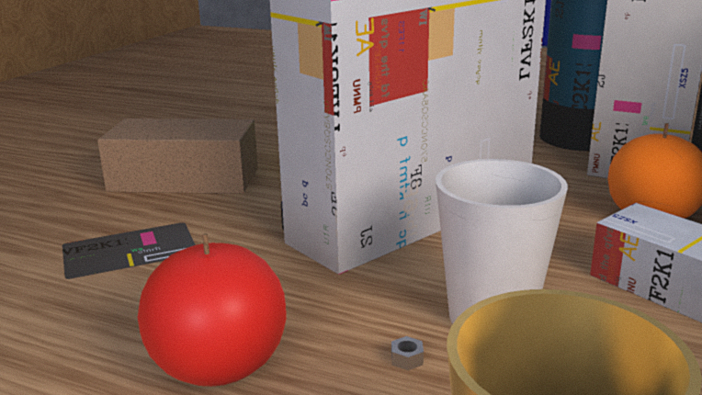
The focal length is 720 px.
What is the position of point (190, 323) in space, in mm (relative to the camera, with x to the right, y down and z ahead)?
(-72, 57, 323)

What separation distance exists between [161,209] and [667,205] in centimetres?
36.7

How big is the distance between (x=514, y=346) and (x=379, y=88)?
221 mm

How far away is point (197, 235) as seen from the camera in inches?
20.25

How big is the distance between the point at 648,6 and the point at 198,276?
0.398 metres

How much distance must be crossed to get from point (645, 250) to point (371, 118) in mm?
176

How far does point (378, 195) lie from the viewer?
1.509ft

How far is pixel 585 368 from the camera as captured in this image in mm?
249

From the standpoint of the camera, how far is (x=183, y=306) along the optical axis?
0.325 meters

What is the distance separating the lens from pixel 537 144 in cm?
67.8

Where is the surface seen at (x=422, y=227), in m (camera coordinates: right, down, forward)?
(0.049, 0.021, 0.498)

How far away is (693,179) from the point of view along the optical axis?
0.483 metres

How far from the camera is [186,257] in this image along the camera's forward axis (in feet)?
1.128

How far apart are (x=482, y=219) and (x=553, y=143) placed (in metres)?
0.348

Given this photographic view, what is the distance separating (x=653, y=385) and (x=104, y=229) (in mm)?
408

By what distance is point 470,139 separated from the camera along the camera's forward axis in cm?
50.5

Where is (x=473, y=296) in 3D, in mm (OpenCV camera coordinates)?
(64, 52, 380)

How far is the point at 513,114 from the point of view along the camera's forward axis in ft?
1.733
